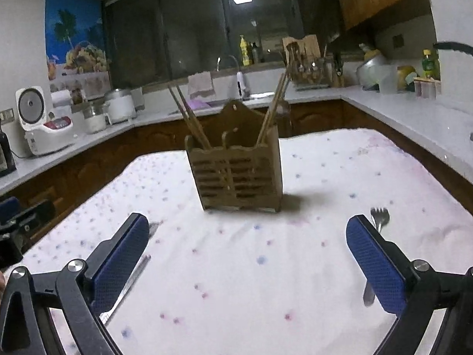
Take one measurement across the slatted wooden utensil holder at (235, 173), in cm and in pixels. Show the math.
True size: about 18.6 cm
Edge pixels: (228, 102), (237, 207)
Size in pixels = sqrt((237 - 228)^2 + (207 - 102)^2) = 105 px
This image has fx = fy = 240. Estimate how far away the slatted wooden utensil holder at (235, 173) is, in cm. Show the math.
Distance from the camera = focal length * true size / size in pixels = 240 * 18.6 / 105 = 42.5 cm
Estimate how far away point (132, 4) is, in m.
2.037
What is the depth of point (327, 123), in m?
1.395
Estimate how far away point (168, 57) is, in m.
2.162
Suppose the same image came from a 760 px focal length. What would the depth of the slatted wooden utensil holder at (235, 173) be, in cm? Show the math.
Distance from the camera = focal length * true size / size in pixels = 760 * 18.6 / 105 = 134.6 cm
